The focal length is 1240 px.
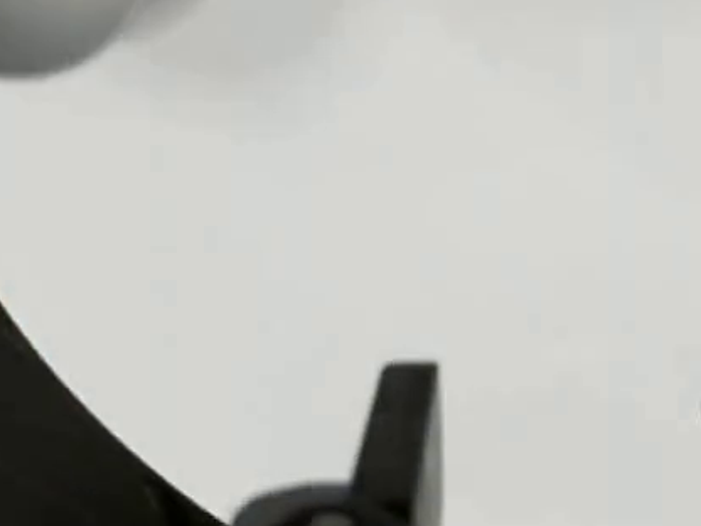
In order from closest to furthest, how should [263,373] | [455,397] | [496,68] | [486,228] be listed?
1. [496,68]
2. [486,228]
3. [455,397]
4. [263,373]

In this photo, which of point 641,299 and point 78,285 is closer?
point 641,299

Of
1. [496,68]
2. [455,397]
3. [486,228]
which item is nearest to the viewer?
[496,68]

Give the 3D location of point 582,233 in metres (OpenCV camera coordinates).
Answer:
(0.101, -0.013, 0.532)

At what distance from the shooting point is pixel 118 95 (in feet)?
1.959

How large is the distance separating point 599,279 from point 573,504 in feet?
0.432

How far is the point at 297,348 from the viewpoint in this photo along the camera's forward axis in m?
0.631

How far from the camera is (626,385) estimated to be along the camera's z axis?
0.558 m

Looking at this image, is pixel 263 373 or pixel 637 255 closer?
pixel 637 255

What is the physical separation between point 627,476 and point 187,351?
0.237m

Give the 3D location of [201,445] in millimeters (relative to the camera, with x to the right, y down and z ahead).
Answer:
(-79, 100, 694)

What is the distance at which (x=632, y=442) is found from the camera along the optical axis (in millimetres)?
572

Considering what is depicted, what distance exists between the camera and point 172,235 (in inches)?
24.72

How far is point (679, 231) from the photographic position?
51.1 centimetres

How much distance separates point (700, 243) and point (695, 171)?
3.3 centimetres

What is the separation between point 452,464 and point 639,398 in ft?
0.368

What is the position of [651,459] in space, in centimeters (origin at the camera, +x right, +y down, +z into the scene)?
(14.2, 9.3, 57.2)

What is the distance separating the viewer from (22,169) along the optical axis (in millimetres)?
645

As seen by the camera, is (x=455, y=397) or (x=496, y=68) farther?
(x=455, y=397)

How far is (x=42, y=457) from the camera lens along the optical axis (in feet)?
6.147

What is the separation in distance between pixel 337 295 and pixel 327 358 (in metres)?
0.039

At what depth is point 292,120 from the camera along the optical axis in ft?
1.853

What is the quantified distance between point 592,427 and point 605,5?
20.6 cm
